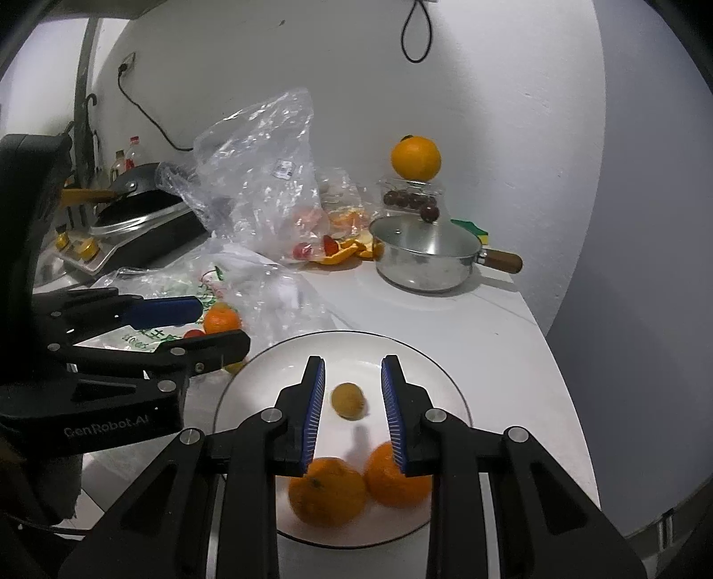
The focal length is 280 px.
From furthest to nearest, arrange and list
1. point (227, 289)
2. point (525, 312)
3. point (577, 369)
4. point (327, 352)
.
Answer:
point (577, 369) → point (525, 312) → point (227, 289) → point (327, 352)

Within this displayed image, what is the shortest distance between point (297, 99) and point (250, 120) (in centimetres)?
8.1

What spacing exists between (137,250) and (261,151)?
10.23 inches

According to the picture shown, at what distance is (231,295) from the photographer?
290 millimetres

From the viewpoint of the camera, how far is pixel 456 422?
7.1 centimetres

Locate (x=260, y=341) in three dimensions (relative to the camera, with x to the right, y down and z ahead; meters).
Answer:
(-0.086, 0.047, 0.246)

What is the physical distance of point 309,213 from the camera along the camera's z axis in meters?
0.387

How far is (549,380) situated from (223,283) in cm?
38.4

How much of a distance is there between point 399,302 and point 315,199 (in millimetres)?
192

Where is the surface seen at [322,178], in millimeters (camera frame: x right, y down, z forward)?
(-51, -197, 450)

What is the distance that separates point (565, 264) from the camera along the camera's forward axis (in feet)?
1.900

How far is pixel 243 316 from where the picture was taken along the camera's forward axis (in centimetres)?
27.6

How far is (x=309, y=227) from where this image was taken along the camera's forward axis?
39.0 cm

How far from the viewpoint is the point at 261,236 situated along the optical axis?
37.0 cm

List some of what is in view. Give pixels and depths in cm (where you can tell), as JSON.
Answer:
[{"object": "crumpled clear bag", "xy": [263, 178]}, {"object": "dark pan", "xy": [143, 214], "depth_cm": 37.6}, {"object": "small yellow-green fruit", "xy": [349, 401], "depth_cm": 18.1}, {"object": "white plate", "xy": [446, 383], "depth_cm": 19.2}, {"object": "large orange", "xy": [415, 158], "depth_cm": 44.1}]

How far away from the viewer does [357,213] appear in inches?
18.41

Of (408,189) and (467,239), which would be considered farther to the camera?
(408,189)

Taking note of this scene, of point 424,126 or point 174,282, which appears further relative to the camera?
point 424,126
